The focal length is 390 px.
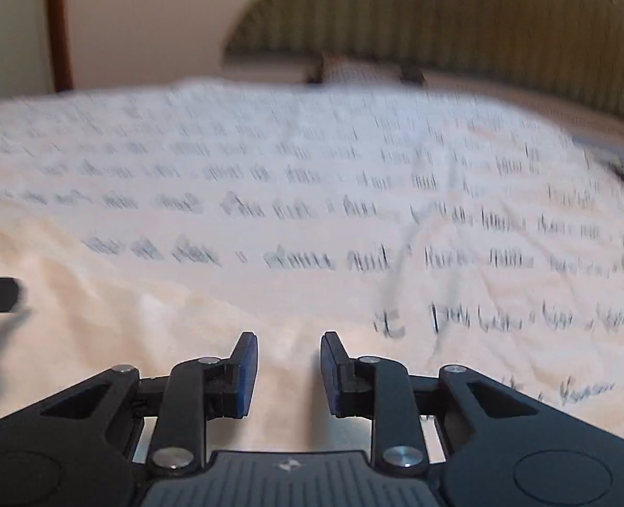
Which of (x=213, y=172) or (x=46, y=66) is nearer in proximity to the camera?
(x=213, y=172)

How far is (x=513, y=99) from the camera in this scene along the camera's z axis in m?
1.167

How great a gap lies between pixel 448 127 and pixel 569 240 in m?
0.294

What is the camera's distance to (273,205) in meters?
0.337

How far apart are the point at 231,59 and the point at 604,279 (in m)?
1.416

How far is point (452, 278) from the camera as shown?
0.885 ft

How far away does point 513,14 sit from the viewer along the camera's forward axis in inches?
44.93

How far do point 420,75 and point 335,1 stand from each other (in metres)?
0.437

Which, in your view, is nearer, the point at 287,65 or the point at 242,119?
the point at 242,119

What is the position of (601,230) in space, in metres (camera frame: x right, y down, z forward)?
(0.335, -0.026, 0.364)

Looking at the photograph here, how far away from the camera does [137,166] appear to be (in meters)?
0.392

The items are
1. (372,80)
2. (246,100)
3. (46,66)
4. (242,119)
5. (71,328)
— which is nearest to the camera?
(71,328)

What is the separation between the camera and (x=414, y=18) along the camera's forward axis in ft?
3.917

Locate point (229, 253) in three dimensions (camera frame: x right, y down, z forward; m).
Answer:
(-0.059, 0.000, 0.279)

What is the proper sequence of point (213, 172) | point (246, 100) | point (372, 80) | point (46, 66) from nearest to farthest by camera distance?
point (213, 172) < point (246, 100) < point (372, 80) < point (46, 66)

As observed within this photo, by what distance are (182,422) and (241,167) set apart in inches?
14.00

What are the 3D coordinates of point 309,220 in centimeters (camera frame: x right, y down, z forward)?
(-0.2, -2.7, 32.1)

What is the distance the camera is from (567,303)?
0.259m

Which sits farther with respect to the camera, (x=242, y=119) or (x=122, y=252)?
(x=242, y=119)

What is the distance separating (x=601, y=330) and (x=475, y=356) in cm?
12.7

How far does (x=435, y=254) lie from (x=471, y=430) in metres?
0.237

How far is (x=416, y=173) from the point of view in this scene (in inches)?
16.16

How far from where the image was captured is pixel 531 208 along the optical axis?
37.7cm
